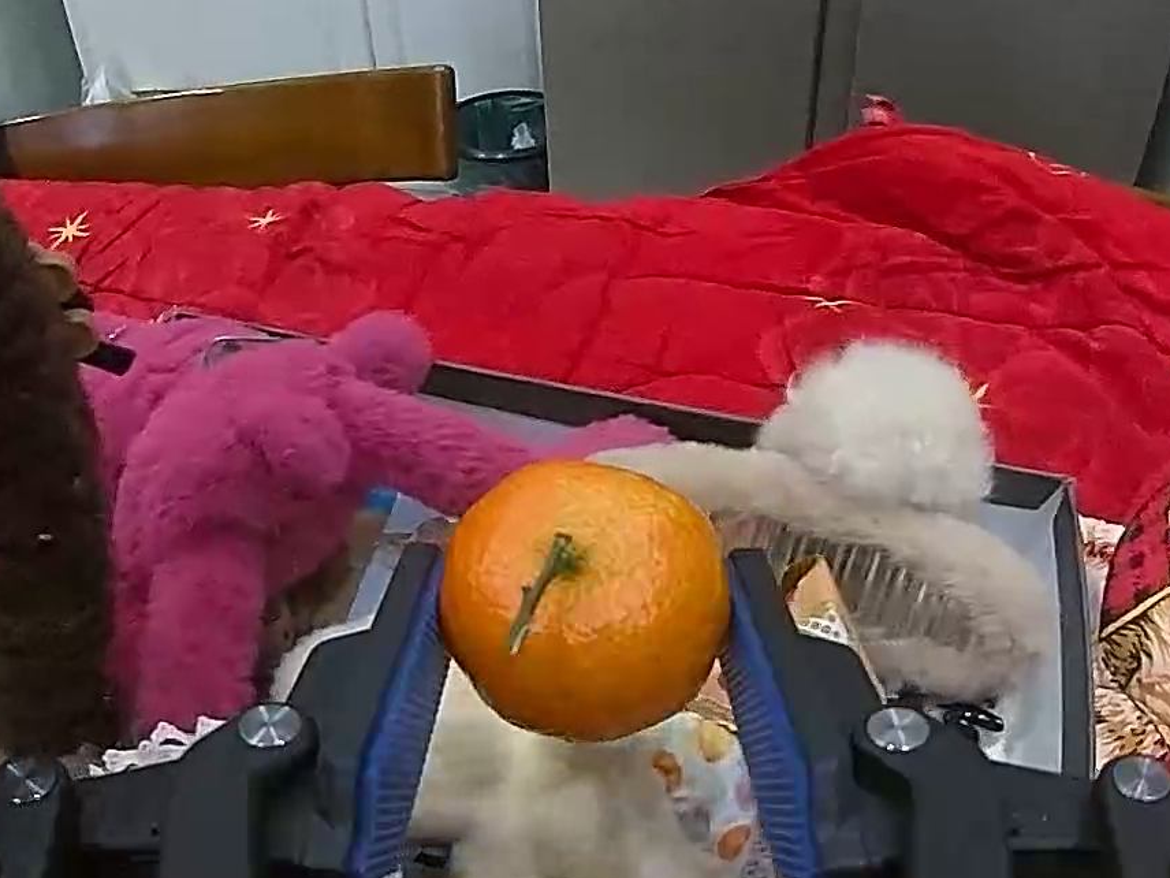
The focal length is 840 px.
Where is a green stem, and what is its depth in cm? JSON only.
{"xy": [563, 561], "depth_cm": 10.1}
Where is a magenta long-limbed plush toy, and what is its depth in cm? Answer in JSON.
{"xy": [243, 457], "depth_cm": 17.4}
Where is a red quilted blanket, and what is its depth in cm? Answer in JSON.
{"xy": [1125, 352], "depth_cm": 28.5}
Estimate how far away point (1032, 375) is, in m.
0.29
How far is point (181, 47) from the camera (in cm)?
169.8
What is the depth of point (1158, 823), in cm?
5.6
